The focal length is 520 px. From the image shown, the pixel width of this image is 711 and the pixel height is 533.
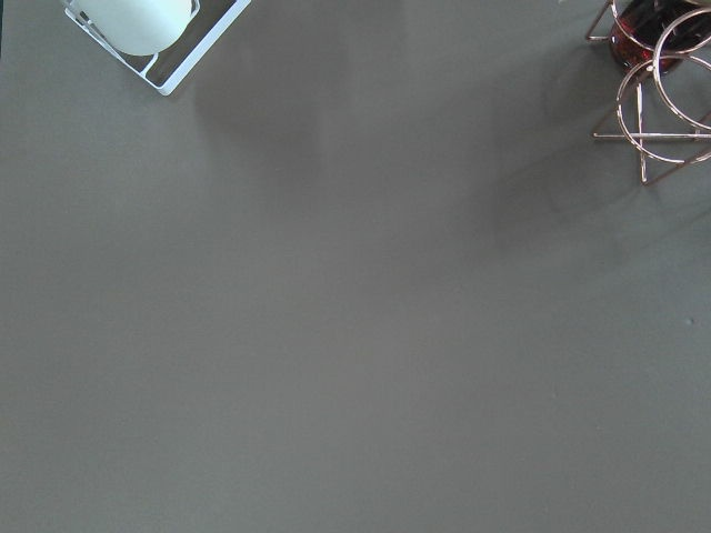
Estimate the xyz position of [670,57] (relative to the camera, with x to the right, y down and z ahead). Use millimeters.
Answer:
(238, -161, 389)

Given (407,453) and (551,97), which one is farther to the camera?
(551,97)

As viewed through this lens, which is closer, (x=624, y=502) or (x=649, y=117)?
(x=624, y=502)

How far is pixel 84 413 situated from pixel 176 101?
0.288 m

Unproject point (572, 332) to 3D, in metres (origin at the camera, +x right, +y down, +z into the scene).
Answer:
(0.176, 0.051, 0.420)

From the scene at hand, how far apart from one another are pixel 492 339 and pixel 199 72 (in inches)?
13.99

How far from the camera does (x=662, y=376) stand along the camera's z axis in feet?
1.343

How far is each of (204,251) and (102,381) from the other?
0.463 ft

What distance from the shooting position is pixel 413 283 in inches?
17.12

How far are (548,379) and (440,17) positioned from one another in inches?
13.01

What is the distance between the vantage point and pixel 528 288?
0.427 metres

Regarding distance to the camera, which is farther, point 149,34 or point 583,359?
point 583,359

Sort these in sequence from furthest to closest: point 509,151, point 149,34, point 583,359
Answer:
point 509,151, point 583,359, point 149,34

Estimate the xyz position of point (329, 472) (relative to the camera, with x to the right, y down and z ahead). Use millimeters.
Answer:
(-22, 164, 418)

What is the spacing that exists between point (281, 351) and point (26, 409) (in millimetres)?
229

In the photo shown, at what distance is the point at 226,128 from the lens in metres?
0.468

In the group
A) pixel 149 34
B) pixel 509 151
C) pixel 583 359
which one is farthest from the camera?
pixel 509 151

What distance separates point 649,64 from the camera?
39.2 centimetres

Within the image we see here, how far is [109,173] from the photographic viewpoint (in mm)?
470

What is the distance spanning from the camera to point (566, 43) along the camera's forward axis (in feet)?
1.492

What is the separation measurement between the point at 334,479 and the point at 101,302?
25.2cm

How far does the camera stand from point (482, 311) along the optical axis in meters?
0.427

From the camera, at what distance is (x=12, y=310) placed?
459 millimetres
